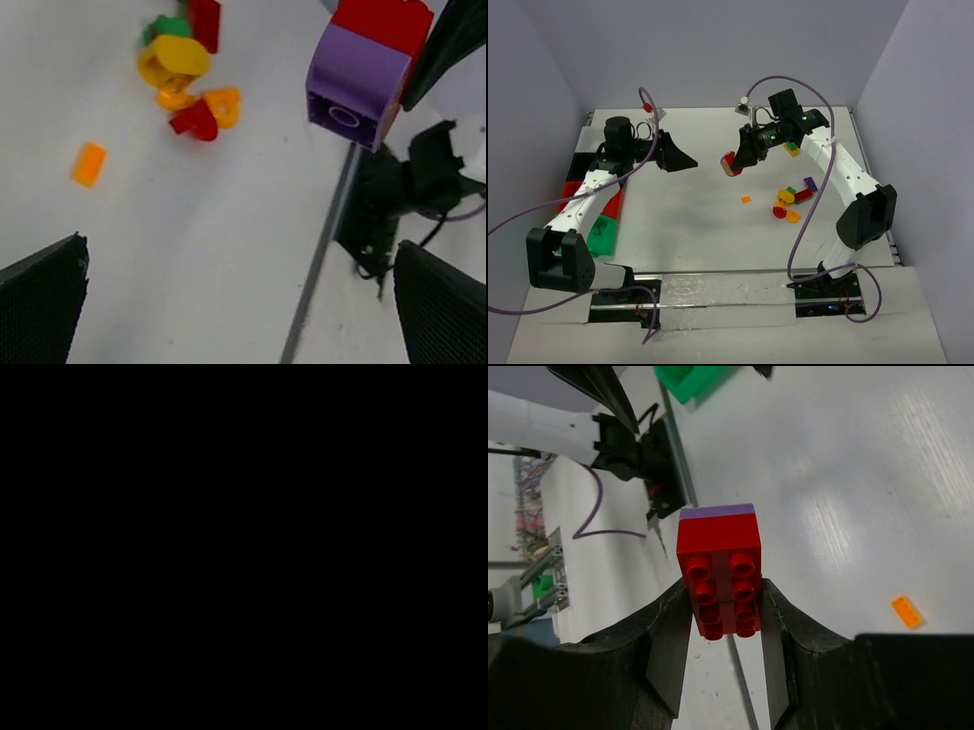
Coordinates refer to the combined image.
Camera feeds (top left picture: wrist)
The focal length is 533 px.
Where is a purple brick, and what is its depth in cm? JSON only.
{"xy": [353, 85], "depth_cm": 18.3}
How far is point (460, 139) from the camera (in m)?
0.548
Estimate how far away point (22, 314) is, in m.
0.109
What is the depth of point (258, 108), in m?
0.590
